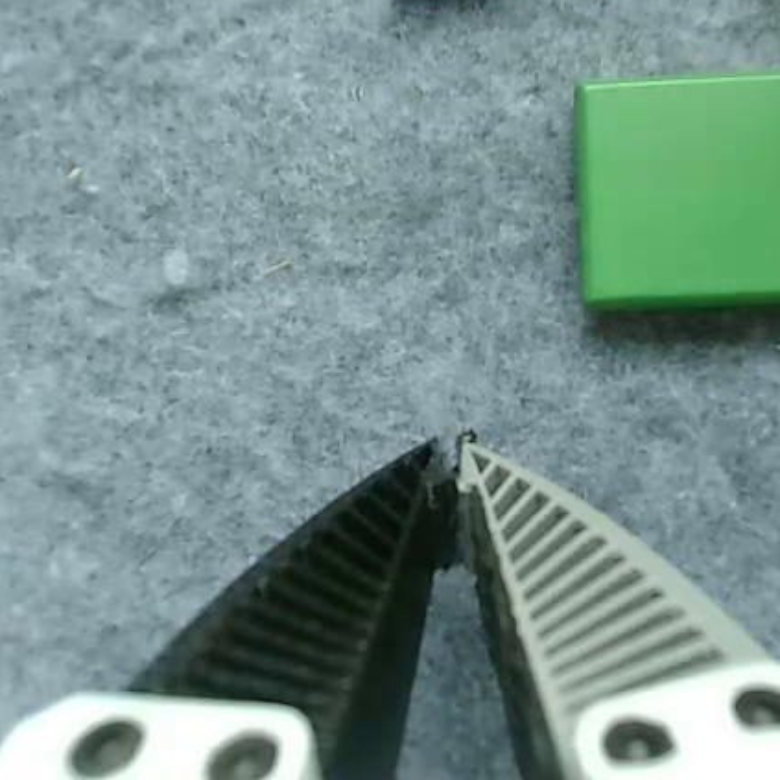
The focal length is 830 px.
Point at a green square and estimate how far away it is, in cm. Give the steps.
Location: (697, 198)
Opposite edges: (691, 78), (704, 304)
Size in pixels = √((704 - 691)² + (304 - 78)²) = 226 px
Physical size ≈ 3.4 cm
Distance from the camera = focal length × physical size / size in pixels = 830 × 3.4 / 226 = 12.5 cm
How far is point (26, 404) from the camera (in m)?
0.140
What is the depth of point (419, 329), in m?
0.136
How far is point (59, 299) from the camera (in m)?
0.141
